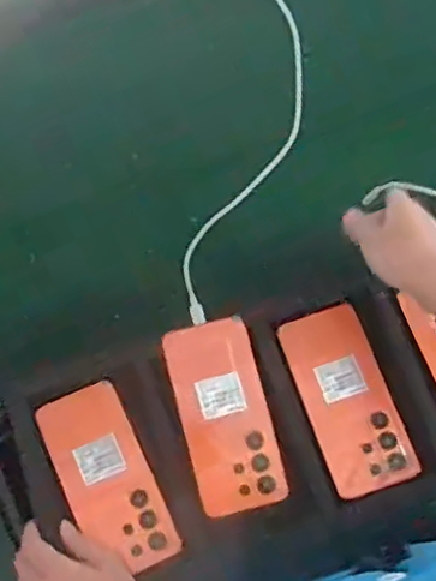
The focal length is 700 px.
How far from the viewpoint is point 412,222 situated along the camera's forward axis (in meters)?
0.607

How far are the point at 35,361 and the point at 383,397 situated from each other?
12.63 inches

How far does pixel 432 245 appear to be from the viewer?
589 millimetres

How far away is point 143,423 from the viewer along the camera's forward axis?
618mm

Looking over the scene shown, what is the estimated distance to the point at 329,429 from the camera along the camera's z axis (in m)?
0.628

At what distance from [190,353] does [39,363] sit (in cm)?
13.9

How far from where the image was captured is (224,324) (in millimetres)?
633

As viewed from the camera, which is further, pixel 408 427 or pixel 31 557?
pixel 408 427

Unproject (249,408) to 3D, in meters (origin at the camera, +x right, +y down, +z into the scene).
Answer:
(0.028, 0.106, 0.619)

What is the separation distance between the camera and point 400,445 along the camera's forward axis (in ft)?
2.052

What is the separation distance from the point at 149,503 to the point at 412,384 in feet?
0.864

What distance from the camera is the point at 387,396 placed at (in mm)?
642

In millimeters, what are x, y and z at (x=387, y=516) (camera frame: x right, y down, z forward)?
(149, 199, 604)

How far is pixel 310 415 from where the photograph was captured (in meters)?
0.632

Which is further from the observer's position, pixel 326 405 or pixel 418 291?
pixel 326 405

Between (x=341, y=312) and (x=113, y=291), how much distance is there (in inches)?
8.47

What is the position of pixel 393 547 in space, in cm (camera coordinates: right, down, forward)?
(15.0, 22.1, 58.6)

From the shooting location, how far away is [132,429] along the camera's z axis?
618 millimetres

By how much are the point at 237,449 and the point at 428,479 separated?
0.171 meters

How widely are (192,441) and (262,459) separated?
64 millimetres
